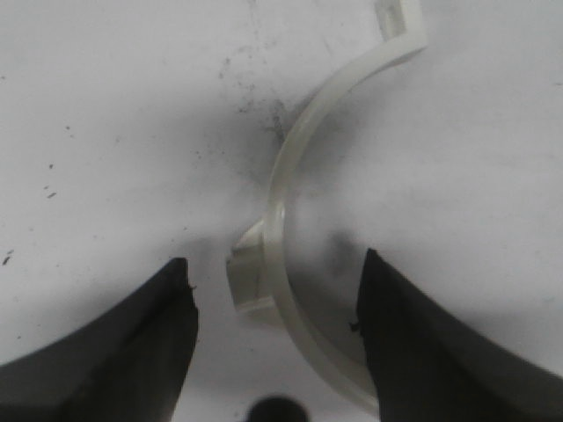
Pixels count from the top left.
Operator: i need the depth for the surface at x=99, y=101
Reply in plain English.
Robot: Somewhere near 14 centimeters.
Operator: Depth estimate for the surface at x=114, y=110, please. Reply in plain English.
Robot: About 14 centimeters.
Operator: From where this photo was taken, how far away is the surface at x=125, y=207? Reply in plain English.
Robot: 14 centimeters, roughly.
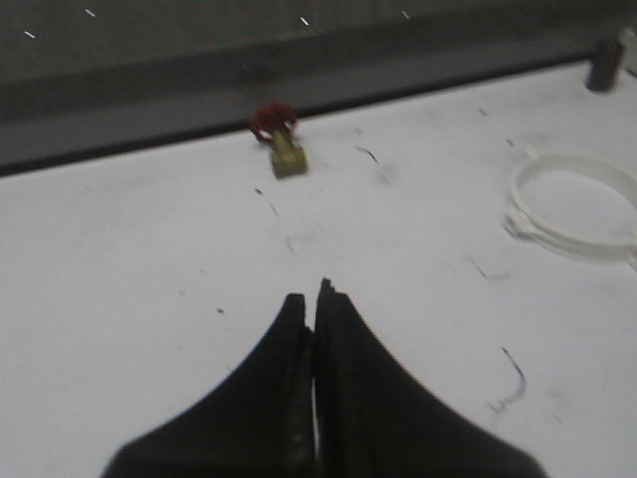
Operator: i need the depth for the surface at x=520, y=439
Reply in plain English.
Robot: Somewhere near 29 centimeters.
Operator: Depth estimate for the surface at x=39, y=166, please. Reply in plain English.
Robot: About 53 centimeters.
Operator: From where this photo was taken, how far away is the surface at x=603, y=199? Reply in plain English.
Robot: 45 centimeters, roughly.
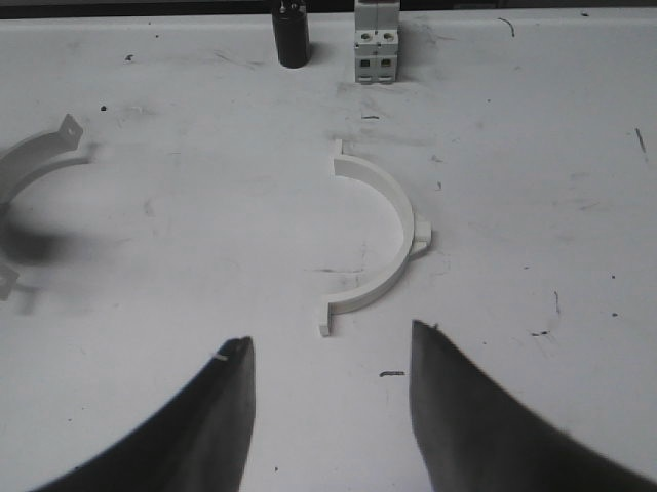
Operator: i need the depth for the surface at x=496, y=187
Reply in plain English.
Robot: Somewhere near 38 centimeters.
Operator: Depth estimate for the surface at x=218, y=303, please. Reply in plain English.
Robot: About 35 centimeters.
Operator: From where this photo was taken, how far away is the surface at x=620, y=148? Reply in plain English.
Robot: 39 centimeters, roughly.
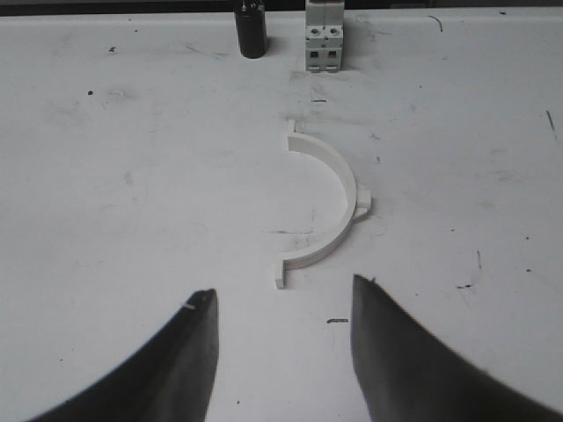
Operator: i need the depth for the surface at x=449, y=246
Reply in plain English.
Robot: Somewhere near 34 centimeters.
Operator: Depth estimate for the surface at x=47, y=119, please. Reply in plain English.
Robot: About 43 centimeters.
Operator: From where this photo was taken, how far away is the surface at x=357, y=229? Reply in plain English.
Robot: 35 centimeters, roughly.
